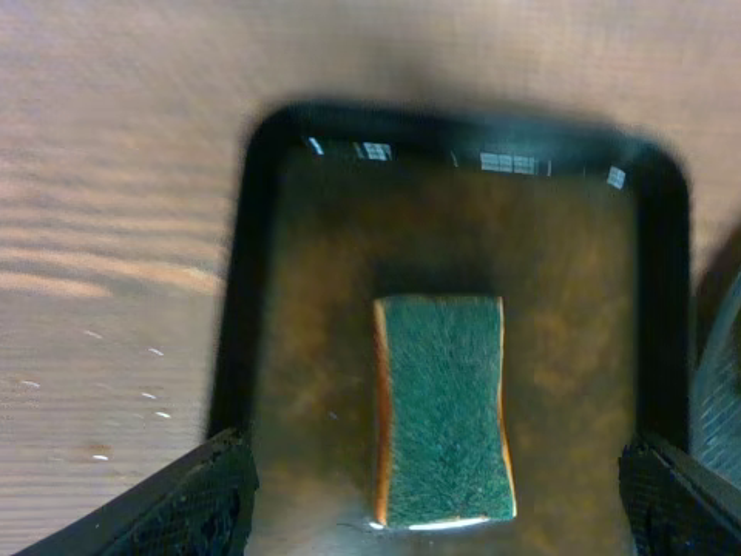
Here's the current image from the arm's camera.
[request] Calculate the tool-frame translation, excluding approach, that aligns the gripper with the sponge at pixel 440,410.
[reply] Right 0.1 cm, down 6.1 cm.
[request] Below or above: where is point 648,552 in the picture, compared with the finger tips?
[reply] Below.
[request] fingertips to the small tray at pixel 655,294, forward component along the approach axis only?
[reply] ~13.0 cm.
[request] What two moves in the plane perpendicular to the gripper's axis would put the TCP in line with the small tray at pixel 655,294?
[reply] Right 9.8 cm, down 3.4 cm.
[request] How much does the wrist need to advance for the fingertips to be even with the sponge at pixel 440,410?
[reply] ~8.4 cm.
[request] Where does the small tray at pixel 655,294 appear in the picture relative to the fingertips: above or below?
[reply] Above.
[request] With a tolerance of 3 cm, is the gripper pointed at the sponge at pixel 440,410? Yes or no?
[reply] No.
